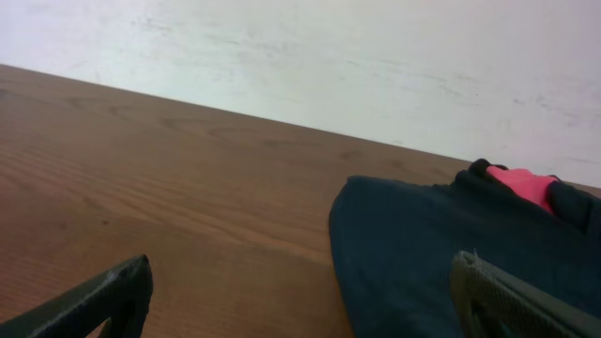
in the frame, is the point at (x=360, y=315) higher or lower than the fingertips In the frame, the point at (x=360, y=315) appears lower than the fingertips.
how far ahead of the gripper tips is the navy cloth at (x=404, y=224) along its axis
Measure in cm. 24.2 centimetres along the approach axis.
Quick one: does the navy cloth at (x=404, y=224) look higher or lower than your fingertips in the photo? In the photo, the navy cloth at (x=404, y=224) appears higher than the fingertips.
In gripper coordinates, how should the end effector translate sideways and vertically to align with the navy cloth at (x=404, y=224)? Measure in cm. The sideways and vertical offset from the gripper's axis to the navy cloth at (x=404, y=224) is 13.0 centimetres to the right and 14.9 centimetres down.
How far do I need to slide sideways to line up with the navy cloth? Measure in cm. 13.0 centimetres to the right to line up with the navy cloth.
